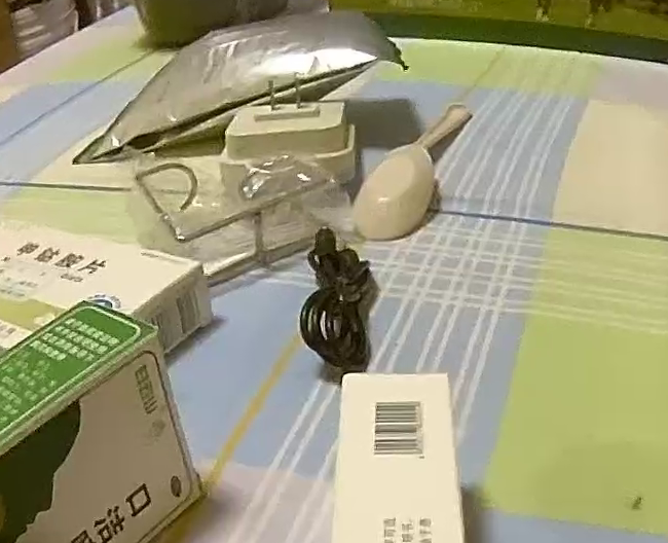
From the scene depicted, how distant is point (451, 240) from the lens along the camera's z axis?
0.317 meters

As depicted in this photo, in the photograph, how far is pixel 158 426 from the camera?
0.181 metres

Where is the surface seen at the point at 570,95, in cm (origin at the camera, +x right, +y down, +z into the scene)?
(14.4, -11.6, 46.3)

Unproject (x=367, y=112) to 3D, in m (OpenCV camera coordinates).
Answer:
(0.018, -0.094, 0.447)

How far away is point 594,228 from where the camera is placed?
320mm

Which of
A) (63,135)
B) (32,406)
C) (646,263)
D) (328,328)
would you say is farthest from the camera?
(63,135)

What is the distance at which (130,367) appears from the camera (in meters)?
0.170

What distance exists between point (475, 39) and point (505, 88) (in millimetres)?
112

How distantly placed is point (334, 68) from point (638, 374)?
0.223m

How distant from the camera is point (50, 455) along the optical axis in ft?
0.509

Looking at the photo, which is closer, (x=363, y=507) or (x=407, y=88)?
(x=363, y=507)

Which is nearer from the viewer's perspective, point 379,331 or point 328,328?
point 328,328

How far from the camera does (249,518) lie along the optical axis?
0.193 metres

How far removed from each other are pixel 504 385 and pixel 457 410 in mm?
19

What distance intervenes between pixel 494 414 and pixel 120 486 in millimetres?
110

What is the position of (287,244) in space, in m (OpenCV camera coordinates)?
(-0.019, -0.011, 0.310)

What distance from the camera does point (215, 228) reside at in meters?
0.295

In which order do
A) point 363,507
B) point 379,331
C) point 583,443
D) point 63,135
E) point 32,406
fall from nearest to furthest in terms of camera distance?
point 363,507
point 32,406
point 583,443
point 379,331
point 63,135

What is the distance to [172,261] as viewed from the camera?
268 millimetres

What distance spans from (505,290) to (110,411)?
163 millimetres

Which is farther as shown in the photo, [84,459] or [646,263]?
[646,263]

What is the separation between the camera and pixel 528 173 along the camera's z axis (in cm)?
36.8

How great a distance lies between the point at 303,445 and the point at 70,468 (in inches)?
2.97
